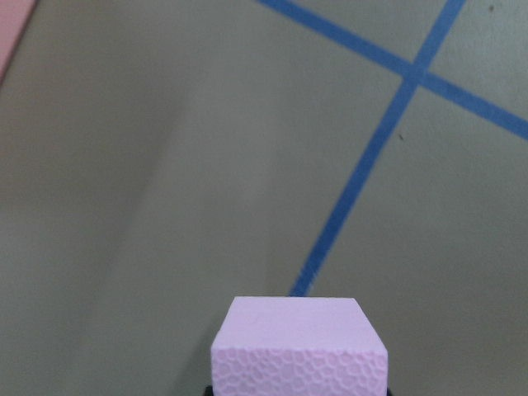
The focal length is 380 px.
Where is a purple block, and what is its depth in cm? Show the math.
Position in the image: (279, 346)
Edge pixels: (211, 346), (384, 346)
Span in pixels = 384 - 211 = 173 px
True span ≈ 5.9 cm
Depth = focal length × true span / span in pixels = 380 × 5.9 / 173 = 13.0 cm
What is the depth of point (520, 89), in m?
0.233
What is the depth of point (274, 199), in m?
0.246
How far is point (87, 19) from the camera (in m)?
0.259
